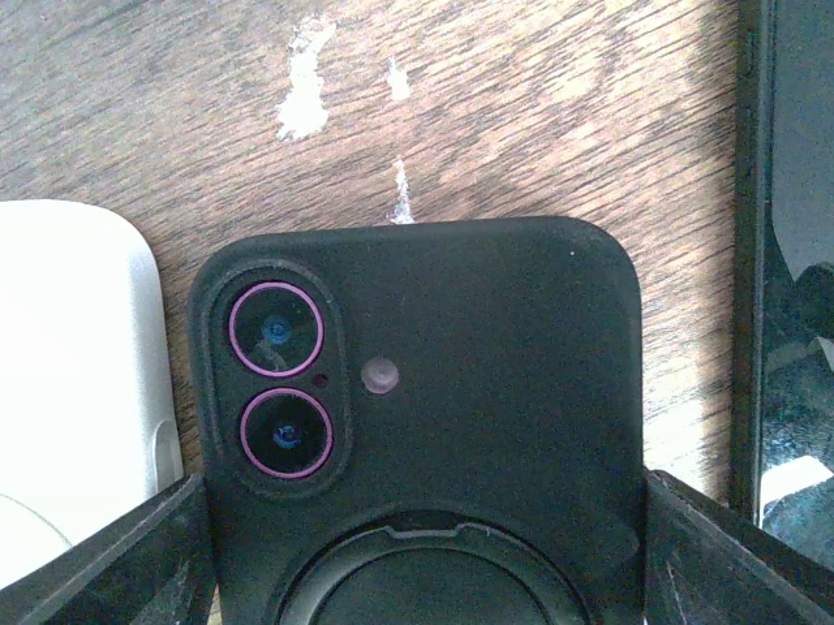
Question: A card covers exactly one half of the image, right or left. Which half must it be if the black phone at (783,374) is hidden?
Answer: Right.

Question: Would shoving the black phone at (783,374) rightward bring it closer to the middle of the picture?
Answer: No.

